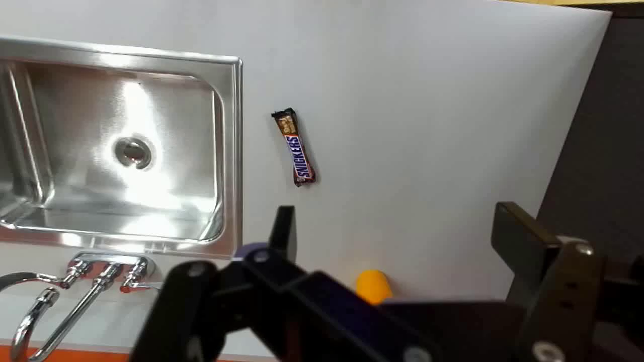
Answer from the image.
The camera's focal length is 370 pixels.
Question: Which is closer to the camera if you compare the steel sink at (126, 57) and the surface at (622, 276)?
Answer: surface at (622, 276)

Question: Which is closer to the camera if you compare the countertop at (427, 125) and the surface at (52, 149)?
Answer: countertop at (427, 125)

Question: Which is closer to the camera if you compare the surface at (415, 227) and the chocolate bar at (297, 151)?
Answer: chocolate bar at (297, 151)

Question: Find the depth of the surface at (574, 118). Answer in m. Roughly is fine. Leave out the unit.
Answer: 0.58

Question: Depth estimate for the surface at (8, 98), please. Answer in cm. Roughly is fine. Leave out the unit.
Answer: 65

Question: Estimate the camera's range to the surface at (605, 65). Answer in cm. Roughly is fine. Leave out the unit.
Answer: 53

